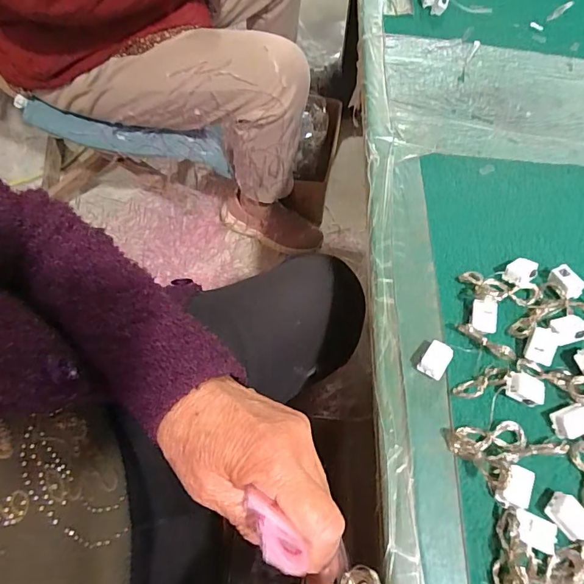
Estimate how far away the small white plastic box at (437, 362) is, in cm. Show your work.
Edge pixels: (445, 344), (426, 375)
Physical span ≈ 3.0 cm
Span in pixels = √((445 − 426)² + (375 − 344)²) = 36 px
Focal length ≈ 430 px
Depth = focal length × physical span / span in pixels = 430 × 3.0 / 36 = 35.8 cm
